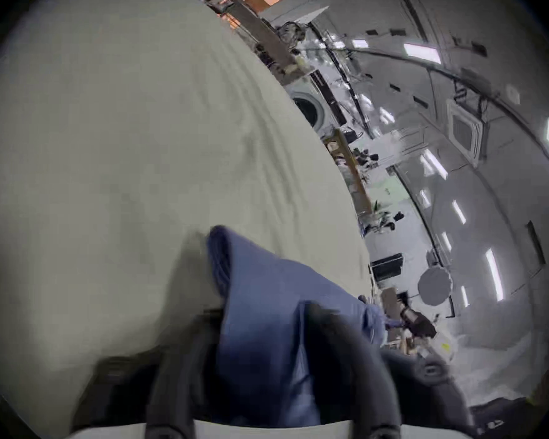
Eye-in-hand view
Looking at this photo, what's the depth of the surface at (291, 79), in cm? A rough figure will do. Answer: 118
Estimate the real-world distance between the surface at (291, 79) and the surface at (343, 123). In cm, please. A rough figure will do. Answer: 62
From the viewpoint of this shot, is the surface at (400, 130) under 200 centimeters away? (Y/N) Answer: N
